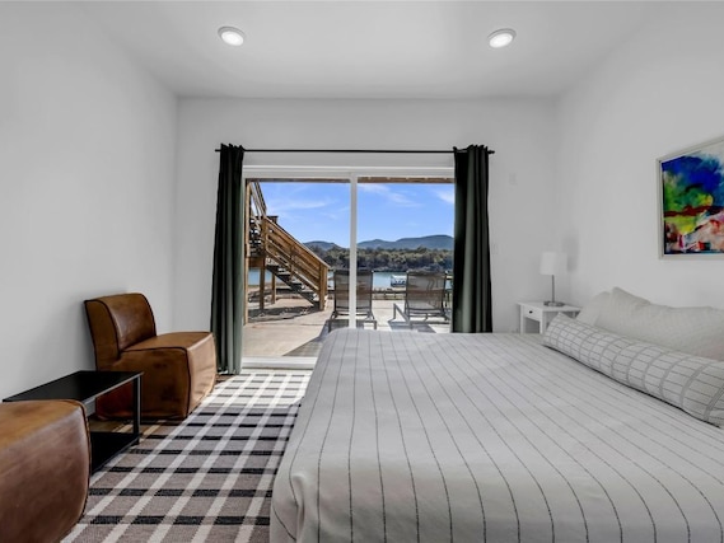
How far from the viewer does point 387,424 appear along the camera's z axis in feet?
3.61

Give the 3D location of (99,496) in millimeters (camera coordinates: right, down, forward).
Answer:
(-1229, 1055, 1663)

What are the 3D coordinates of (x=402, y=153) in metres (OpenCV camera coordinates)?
(0.40, -1.18, 3.61)

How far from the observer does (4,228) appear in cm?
183

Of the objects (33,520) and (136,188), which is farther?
(136,188)

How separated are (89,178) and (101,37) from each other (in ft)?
3.37

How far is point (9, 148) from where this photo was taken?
1.85m

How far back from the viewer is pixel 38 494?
4.03ft

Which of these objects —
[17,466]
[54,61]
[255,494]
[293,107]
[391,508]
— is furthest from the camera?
[293,107]

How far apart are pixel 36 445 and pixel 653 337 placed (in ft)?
8.19

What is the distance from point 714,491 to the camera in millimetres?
811

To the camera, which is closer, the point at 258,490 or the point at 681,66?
the point at 258,490

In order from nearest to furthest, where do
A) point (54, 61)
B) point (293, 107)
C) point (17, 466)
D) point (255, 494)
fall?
1. point (17, 466)
2. point (255, 494)
3. point (54, 61)
4. point (293, 107)

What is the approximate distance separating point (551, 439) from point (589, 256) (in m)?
2.56

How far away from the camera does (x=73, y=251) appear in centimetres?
230

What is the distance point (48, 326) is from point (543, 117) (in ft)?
14.4

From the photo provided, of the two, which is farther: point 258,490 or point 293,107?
point 293,107

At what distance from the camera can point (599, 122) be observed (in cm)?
295

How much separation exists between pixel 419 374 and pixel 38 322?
85.6 inches

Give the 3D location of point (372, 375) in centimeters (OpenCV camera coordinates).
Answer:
(4, 46, 158)

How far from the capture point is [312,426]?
3.50 feet

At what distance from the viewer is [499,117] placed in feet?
11.8

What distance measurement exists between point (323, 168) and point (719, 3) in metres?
2.87
